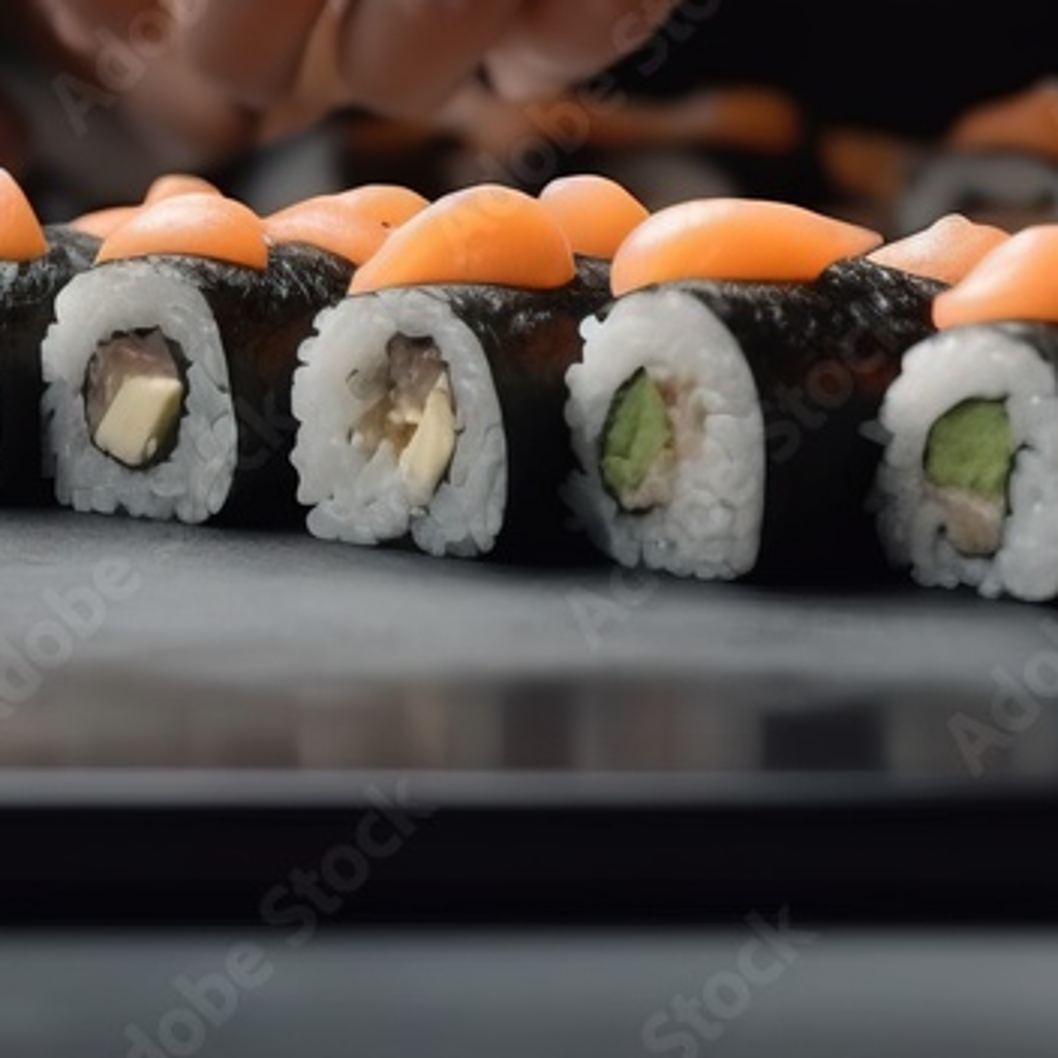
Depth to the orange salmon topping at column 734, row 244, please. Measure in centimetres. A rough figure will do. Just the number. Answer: 50
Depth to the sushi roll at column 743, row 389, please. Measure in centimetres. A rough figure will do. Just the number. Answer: 49
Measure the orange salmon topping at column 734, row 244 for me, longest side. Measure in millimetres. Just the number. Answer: 29
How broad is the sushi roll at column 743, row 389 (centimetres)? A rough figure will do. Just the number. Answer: 3
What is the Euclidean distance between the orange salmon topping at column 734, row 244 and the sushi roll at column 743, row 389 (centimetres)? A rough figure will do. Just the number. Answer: 2
